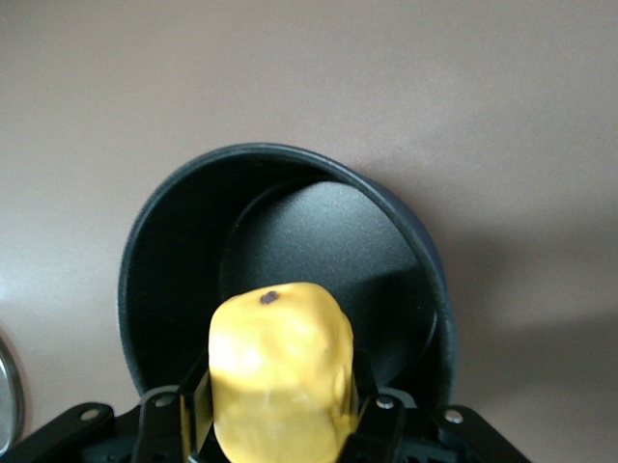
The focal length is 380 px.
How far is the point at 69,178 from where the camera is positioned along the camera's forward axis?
32.7 cm

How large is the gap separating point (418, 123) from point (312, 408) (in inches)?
6.39

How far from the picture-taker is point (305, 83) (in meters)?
0.238

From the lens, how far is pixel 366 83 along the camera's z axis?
223mm

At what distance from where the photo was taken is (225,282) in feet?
0.882

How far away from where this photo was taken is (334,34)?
0.748 ft

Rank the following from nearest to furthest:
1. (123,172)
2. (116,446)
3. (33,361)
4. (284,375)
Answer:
(116,446)
(284,375)
(123,172)
(33,361)

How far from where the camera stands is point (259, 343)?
0.432ft

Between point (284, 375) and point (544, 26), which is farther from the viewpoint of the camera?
point (544, 26)

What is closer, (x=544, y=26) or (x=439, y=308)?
(x=439, y=308)

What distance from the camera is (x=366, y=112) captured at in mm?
225

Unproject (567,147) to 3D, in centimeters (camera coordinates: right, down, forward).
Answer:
(13.0, -4.4, 18.8)

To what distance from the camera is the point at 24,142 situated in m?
0.344

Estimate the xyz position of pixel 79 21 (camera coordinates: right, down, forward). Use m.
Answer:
(-0.191, -0.174, 0.305)

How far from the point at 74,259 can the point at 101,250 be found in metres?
0.036

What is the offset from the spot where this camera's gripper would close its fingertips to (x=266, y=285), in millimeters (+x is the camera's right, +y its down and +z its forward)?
(-20, -24, 94)

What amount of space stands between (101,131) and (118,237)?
89 mm

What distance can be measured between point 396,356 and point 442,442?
0.128 meters

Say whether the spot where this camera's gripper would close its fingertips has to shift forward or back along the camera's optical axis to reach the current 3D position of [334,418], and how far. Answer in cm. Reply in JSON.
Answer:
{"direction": "back", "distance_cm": 3.2}

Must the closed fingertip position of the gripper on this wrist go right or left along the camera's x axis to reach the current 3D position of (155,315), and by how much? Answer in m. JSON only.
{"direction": "left", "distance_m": 0.081}

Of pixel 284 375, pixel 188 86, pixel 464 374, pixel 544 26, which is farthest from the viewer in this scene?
pixel 188 86

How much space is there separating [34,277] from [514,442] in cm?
41.7

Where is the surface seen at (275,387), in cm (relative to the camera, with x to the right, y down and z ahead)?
(-1.3, 5.4, 13.0)

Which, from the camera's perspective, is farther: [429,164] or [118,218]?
[118,218]

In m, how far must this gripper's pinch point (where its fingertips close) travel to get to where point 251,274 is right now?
0.107

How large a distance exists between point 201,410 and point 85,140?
27.8cm

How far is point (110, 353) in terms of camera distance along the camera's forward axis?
0.328 meters
